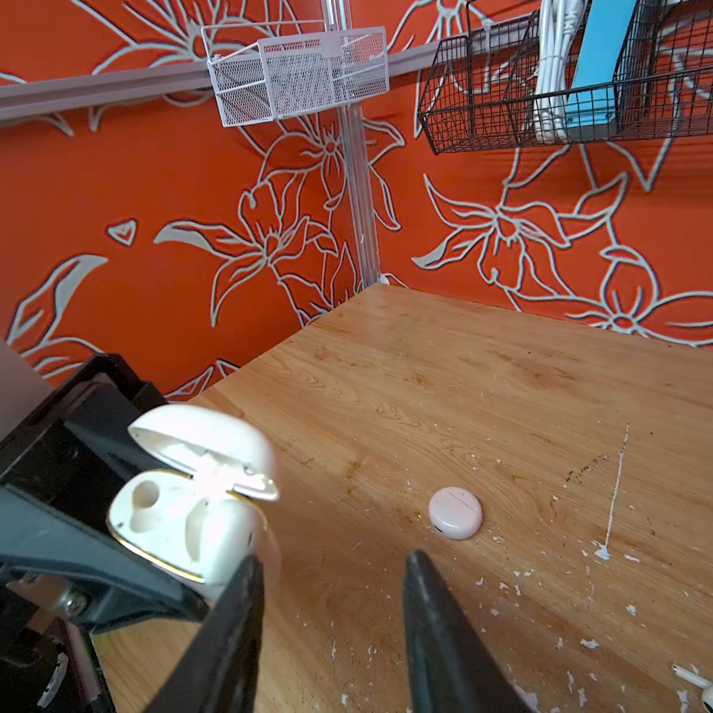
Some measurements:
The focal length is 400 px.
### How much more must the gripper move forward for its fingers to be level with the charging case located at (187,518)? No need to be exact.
Estimated 2 centimetres.

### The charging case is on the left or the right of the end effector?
Confirmed: left.

